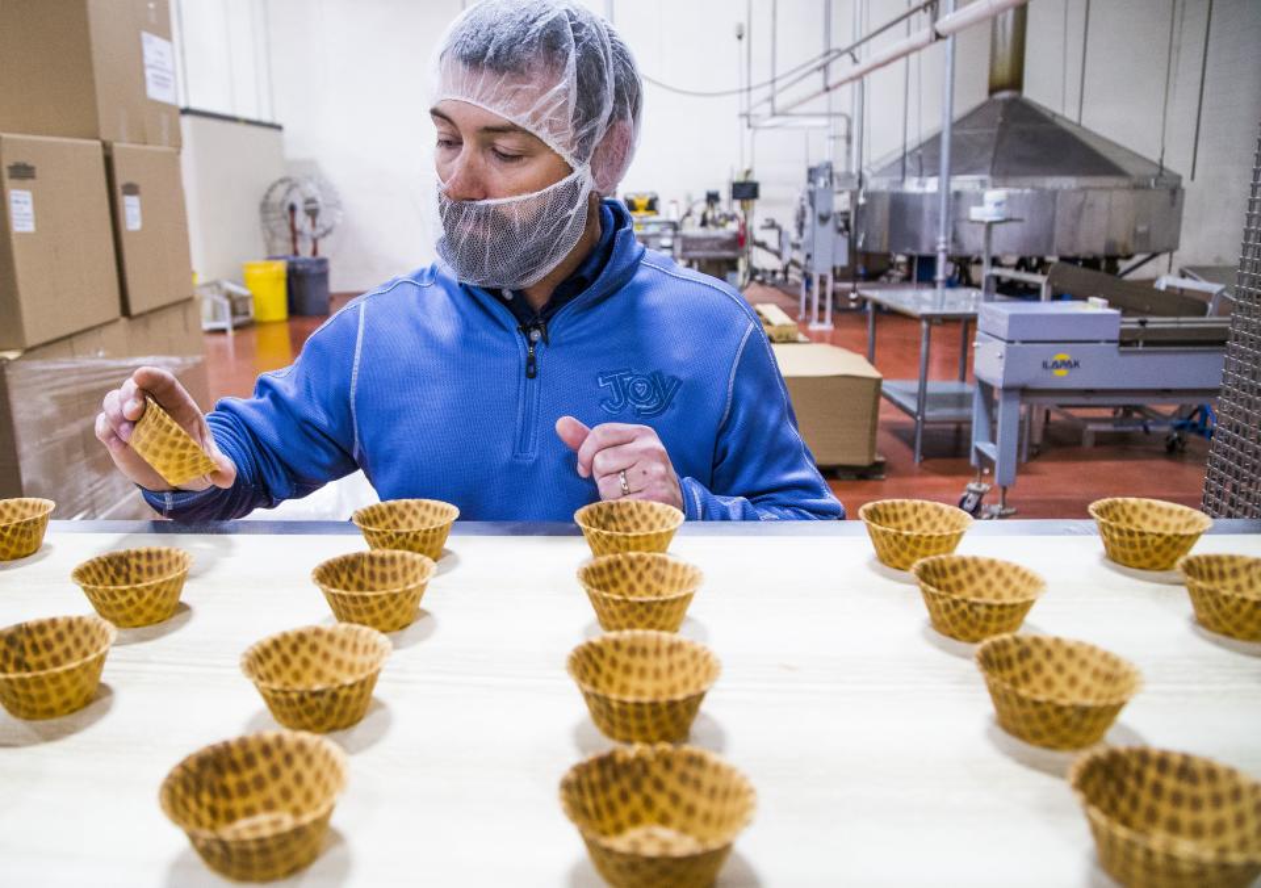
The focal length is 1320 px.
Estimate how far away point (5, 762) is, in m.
0.937
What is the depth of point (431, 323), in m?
1.471
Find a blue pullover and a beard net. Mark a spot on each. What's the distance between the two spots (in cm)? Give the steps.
Blue pullover: at (508, 396), depth: about 143.5 cm
Beard net: at (514, 233), depth: about 140.9 cm
Gap across the image: about 17.3 cm
Depth gap = 143.5 - 140.9 = 2.6 cm
Total distance = sqrt(gap across the image^2 + depth gap^2) = sqrt(17.3^2 + 2.6^2) = 17.5 cm
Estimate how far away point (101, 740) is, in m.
0.950
